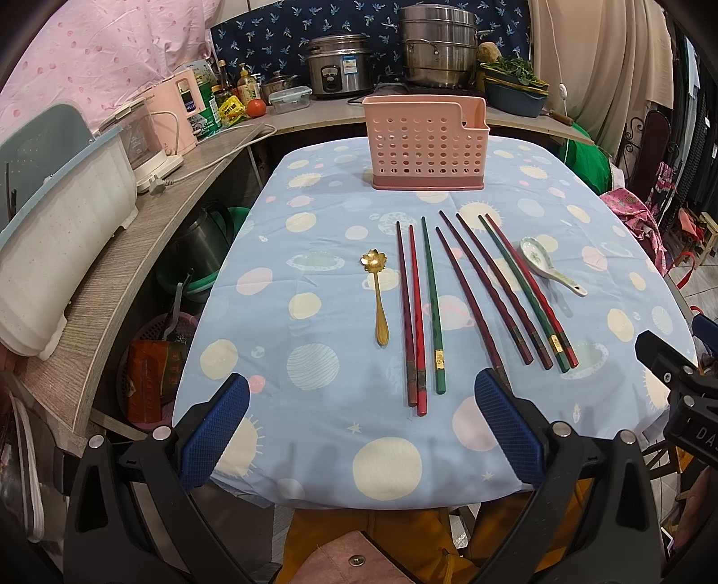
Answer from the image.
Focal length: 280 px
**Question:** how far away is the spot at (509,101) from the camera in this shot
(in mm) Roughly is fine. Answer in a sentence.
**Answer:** The photo places the spot at (509,101) at a depth of 628 millimetres.

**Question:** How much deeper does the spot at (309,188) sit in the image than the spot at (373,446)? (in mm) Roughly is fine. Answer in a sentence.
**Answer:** The distance from the camera to the spot at (309,188) minus the distance to the spot at (373,446) comes out to 266 millimetres.

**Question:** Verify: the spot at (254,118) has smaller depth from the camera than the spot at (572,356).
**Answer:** No.

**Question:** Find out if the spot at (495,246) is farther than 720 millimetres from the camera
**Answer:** No.

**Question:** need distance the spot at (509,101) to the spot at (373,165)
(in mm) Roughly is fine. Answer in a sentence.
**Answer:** The 3D distance between the spot at (509,101) and the spot at (373,165) comes to 653 millimetres.

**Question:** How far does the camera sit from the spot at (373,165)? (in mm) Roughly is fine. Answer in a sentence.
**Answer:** The camera sees the spot at (373,165) at a depth of 401 millimetres.

